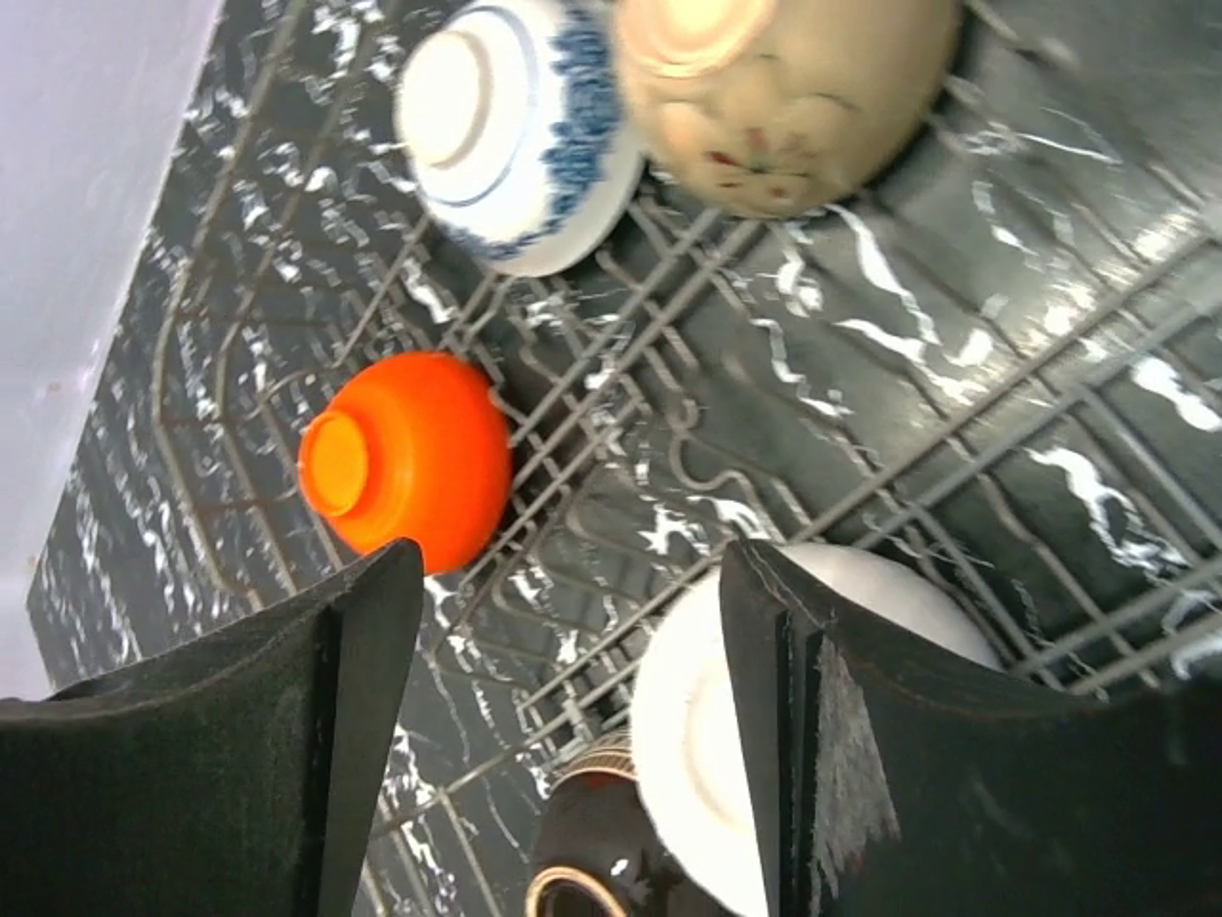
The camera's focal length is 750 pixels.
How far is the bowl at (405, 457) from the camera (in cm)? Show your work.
True span ≈ 9.5 cm
Edge pixels: (342, 539), (489, 391)
Apparent span = √((489 - 342)² + (539 - 391)²) = 209 px
Distance from the camera = focal length × true span / apparent span = 750 × 9.5 / 209 = 34.1 cm
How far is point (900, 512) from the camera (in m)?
0.250
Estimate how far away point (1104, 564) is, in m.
0.217
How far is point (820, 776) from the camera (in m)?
0.086
